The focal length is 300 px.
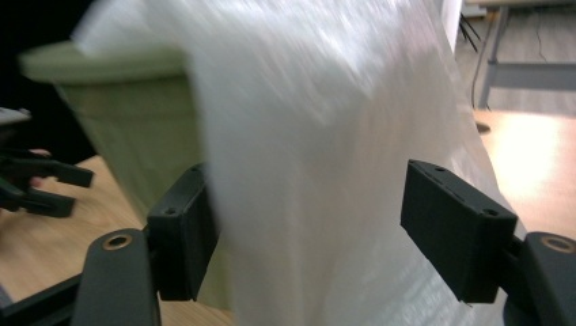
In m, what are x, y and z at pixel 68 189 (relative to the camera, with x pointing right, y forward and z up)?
(-0.322, 0.431, -0.040)

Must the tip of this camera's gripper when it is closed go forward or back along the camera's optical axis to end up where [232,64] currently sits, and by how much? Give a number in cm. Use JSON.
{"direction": "back", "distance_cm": 3.2}

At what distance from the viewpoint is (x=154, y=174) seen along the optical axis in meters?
0.164

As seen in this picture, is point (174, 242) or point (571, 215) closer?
point (174, 242)

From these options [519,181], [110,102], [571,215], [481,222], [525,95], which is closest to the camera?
[481,222]

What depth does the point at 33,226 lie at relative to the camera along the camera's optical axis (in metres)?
0.361

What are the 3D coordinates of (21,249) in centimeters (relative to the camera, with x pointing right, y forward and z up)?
(-29.7, 32.7, -9.7)

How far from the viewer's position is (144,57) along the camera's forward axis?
0.408 ft

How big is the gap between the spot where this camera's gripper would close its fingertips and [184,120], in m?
0.073

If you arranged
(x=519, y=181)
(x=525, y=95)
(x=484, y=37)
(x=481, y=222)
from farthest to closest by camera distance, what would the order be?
(x=484, y=37)
(x=525, y=95)
(x=519, y=181)
(x=481, y=222)

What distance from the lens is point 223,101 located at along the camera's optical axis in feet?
0.266

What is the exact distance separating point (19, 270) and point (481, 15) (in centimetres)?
463.0

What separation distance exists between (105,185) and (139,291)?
0.448m

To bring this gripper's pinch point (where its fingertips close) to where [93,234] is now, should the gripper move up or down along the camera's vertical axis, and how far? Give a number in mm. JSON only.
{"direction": "down", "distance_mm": 75}

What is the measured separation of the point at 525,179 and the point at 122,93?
400 mm

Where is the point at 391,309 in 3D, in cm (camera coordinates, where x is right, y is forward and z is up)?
(7.4, 20.9, -10.4)

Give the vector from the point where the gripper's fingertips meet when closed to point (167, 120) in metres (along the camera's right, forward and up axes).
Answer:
(-0.067, 0.032, 0.027)

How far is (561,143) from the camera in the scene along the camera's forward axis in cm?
39.0

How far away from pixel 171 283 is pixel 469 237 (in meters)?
0.073

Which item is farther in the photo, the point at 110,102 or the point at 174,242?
the point at 110,102

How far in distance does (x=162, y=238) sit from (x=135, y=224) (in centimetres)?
31.3

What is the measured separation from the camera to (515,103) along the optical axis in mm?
2021

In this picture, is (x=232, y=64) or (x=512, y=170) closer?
(x=232, y=64)

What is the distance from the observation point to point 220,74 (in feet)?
0.265

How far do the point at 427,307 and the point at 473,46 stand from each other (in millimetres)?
4077

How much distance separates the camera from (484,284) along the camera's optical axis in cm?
7.2

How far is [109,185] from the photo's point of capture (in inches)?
16.82
